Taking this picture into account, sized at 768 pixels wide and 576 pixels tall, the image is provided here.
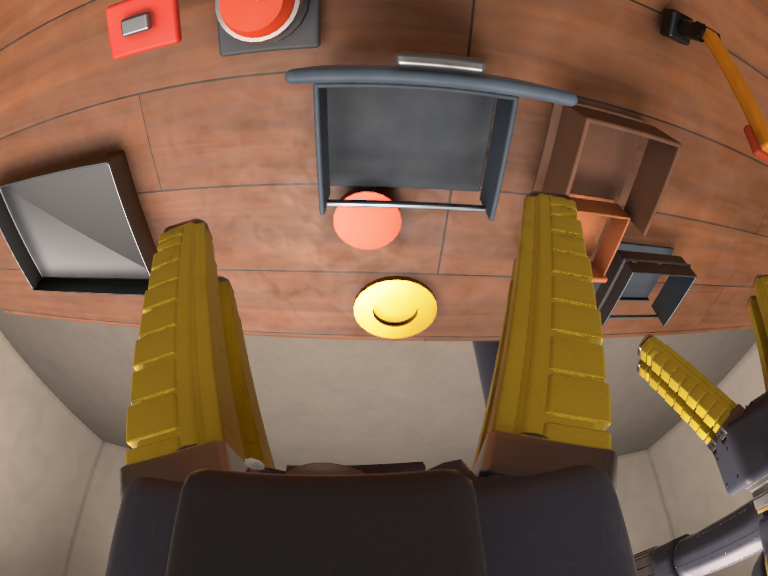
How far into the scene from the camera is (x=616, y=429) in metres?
2.864

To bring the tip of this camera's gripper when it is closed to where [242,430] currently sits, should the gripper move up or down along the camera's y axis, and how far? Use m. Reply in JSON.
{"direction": "down", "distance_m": 0.058}

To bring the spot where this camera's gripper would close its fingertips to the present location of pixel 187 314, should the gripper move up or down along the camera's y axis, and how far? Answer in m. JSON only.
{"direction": "down", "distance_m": 0.024}

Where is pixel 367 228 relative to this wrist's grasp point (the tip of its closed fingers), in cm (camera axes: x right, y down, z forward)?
(-1.0, -4.6, 24.0)

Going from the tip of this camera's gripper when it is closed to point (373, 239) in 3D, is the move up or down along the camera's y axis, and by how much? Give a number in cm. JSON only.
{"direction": "up", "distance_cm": 3.6}

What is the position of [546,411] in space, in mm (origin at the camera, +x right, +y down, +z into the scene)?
(30, 23, 61)

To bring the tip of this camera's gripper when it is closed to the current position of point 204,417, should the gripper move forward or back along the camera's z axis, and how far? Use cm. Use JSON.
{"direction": "back", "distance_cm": 8.0}

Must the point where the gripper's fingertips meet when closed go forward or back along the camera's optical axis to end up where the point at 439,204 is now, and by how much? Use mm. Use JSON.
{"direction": "forward", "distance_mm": 187}

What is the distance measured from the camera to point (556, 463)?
52 mm

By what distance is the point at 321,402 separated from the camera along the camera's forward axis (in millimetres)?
2283

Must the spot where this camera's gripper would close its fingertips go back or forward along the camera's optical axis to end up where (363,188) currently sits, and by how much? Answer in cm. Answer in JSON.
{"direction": "forward", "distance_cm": 21.6}

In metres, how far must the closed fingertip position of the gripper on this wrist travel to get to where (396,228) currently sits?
0.245

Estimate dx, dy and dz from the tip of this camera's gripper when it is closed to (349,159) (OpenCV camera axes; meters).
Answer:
(-0.027, -0.110, 0.199)

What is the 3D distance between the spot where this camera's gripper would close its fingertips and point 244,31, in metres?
0.220

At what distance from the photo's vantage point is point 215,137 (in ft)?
1.077

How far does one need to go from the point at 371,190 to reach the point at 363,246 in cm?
6.8

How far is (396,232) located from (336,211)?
68mm

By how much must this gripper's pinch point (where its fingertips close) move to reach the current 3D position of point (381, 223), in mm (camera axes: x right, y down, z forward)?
(5, -51, 236)

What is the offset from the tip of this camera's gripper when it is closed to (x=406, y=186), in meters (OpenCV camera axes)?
(0.030, -0.087, 0.220)

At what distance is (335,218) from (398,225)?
6.7cm
